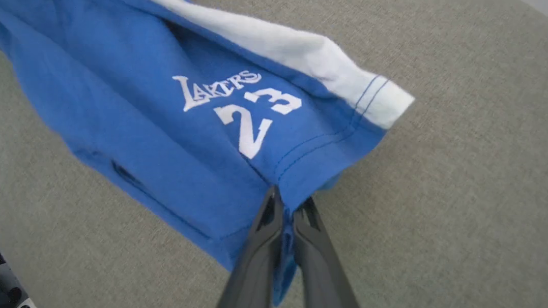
Judging by eye, the point at (298, 298) is 146 millimetres from the camera.
Judging by eye, the point at (329, 203) is 158 millimetres from the camera.
Judging by eye, the point at (35, 1) is 196 millimetres from the camera.
Judging by eye, the point at (12, 238) is 182 millimetres from the camera.
Judging by eye, the point at (425, 269) is 143 millimetres from the camera.
Judging by eye, the point at (449, 180) is 157 millimetres from the camera.
Measured from the camera, the point at (524, 294) is 134 millimetres away.
